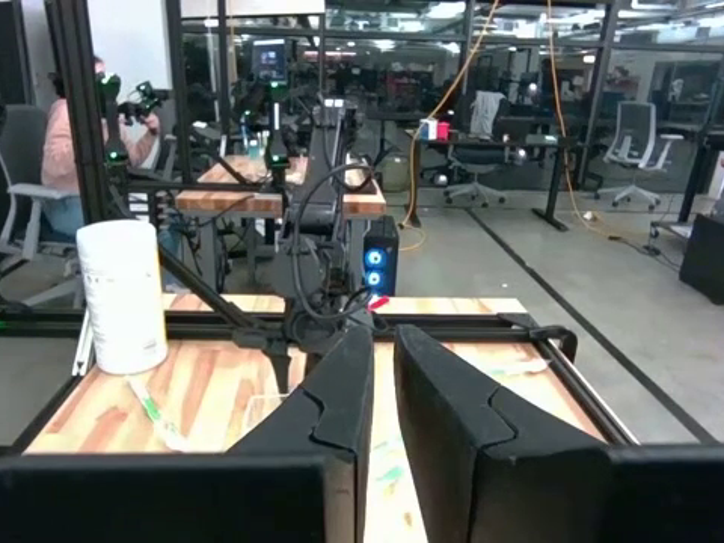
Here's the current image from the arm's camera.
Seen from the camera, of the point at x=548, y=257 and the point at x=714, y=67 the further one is the point at x=714, y=67.
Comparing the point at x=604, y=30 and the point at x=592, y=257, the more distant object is the point at x=604, y=30.
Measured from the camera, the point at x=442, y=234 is 3.98 meters away.
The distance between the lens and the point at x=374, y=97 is 4.34 meters.
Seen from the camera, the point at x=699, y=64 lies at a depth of 4.24 meters.
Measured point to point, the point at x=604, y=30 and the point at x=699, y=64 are 0.84 meters apart.
